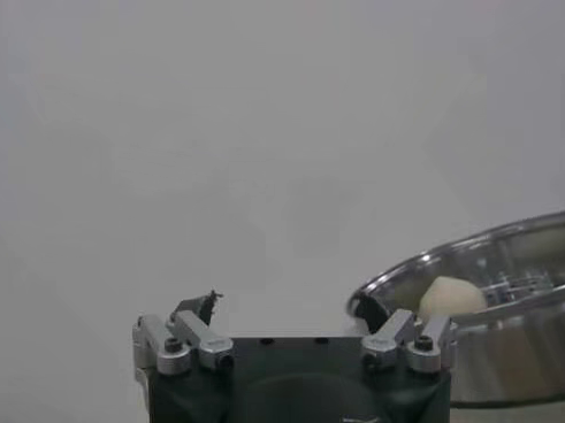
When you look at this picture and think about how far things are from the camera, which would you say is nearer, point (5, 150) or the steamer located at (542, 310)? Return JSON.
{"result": "steamer located at (542, 310)"}
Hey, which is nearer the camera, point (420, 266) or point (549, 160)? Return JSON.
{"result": "point (420, 266)"}
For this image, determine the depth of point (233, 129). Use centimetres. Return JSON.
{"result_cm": 69.9}
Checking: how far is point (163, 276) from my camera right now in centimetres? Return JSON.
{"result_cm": 66.3}
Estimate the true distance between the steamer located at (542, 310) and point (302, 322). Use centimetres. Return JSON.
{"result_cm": 48.6}
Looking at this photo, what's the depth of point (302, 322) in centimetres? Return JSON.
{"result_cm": 70.6}
